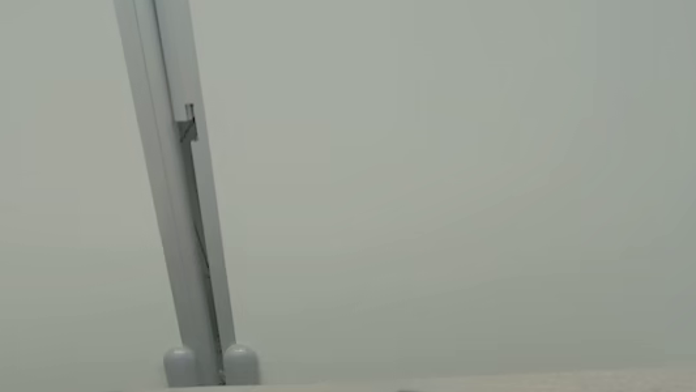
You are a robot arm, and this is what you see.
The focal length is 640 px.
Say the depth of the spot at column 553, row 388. roughly 0.373 m
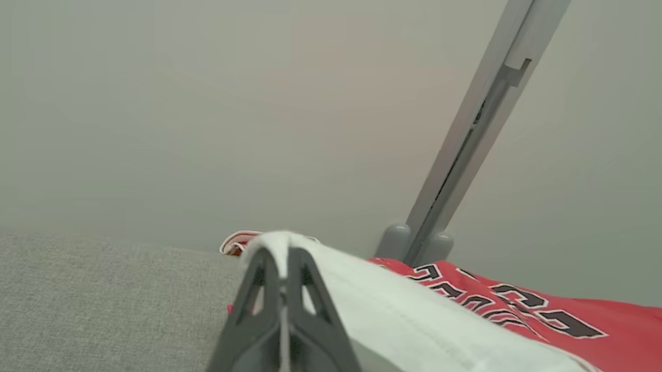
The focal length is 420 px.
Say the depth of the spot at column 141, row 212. roughly 0.551 m
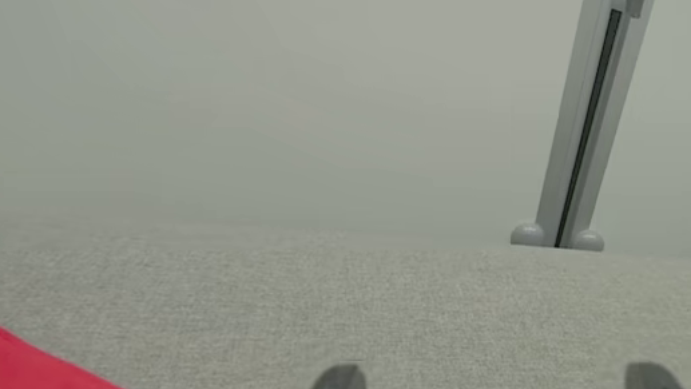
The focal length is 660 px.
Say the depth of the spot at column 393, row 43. roughly 0.656 m
